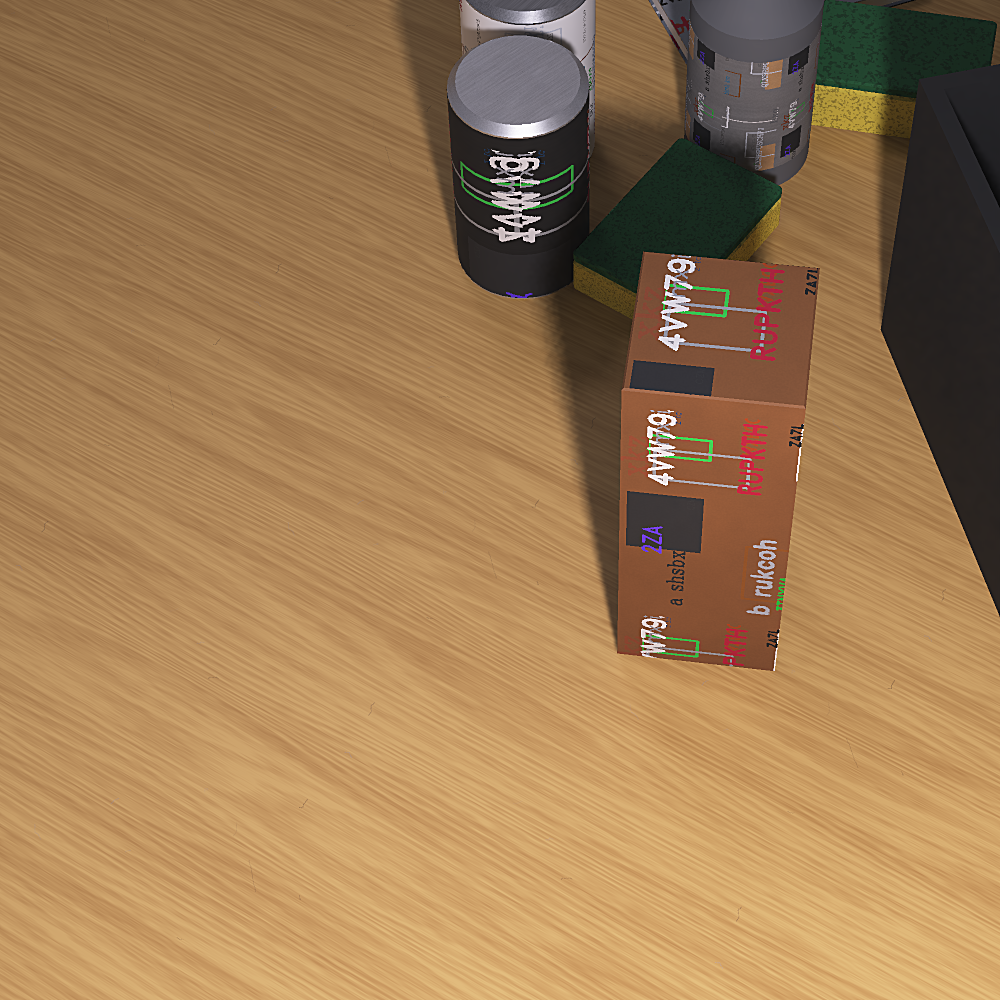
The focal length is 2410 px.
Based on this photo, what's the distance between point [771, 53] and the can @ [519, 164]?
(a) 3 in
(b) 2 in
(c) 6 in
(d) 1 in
(c) 6 in

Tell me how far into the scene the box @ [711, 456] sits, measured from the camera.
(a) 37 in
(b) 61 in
(a) 37 in

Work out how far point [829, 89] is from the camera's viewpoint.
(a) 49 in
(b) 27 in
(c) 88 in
(a) 49 in

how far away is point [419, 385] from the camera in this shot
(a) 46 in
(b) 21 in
(a) 46 in

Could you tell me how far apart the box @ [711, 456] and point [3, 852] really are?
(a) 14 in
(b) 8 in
(a) 14 in

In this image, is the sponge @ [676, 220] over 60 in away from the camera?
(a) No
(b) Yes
(a) No

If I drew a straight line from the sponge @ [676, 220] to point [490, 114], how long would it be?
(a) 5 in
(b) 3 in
(a) 5 in

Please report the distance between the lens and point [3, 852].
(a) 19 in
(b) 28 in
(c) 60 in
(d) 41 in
(d) 41 in

